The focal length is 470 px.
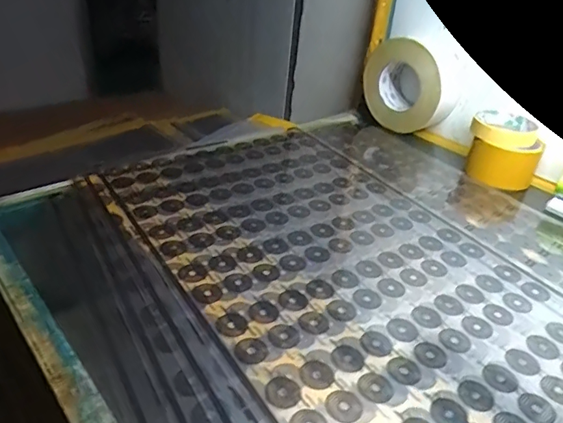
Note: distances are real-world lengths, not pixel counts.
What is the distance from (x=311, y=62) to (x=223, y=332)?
2.667 ft

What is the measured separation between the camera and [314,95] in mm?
1082

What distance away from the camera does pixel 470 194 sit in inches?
23.54

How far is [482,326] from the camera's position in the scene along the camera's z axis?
1.307ft

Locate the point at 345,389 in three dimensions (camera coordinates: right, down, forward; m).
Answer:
(0.045, 0.126, 0.333)

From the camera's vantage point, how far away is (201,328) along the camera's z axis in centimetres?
36.9

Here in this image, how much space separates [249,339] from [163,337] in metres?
0.065

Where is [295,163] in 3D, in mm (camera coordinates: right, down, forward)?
(19, -64, 626)

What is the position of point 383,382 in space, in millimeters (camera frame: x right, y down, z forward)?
(74, 123, 340)

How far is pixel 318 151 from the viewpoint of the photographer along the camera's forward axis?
25.85 inches

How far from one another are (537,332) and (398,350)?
13.0cm

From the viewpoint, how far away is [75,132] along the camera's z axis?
117.5 cm

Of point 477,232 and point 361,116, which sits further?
point 361,116

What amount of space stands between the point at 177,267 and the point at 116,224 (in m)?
0.094

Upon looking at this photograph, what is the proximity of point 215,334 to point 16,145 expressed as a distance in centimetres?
91.1

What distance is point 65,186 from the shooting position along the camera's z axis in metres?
0.540

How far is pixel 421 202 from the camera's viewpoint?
567 mm

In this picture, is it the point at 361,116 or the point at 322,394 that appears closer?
the point at 322,394

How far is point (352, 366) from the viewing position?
35.0 cm

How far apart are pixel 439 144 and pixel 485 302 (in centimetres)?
39.9

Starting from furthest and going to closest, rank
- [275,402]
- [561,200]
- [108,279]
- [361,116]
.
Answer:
[361,116] → [561,200] → [108,279] → [275,402]

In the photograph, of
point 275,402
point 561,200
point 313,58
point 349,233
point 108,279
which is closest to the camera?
point 275,402

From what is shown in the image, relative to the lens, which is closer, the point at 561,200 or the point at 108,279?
the point at 108,279
